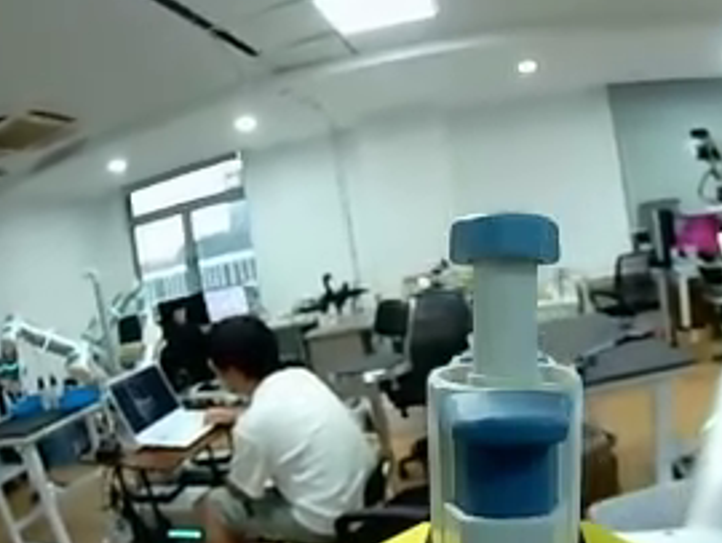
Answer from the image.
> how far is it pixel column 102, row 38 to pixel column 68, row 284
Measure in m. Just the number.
3.42
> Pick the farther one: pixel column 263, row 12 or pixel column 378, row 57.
pixel column 378, row 57
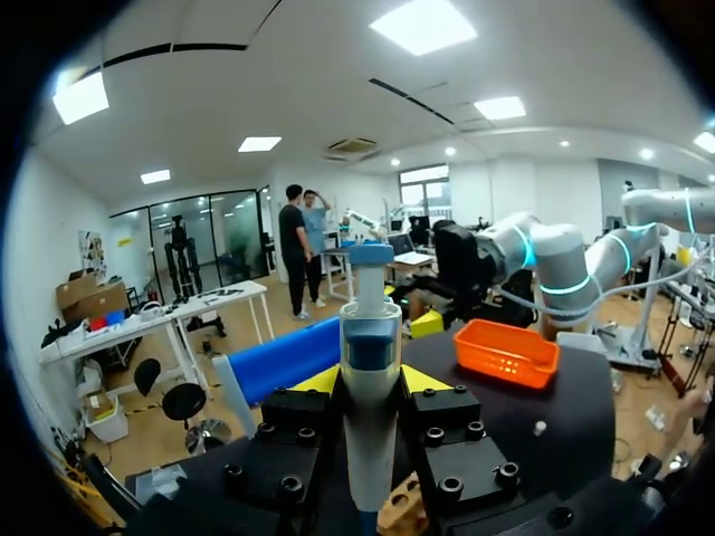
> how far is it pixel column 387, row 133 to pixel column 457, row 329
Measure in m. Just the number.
3.65
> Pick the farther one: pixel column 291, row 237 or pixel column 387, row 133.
pixel column 387, row 133
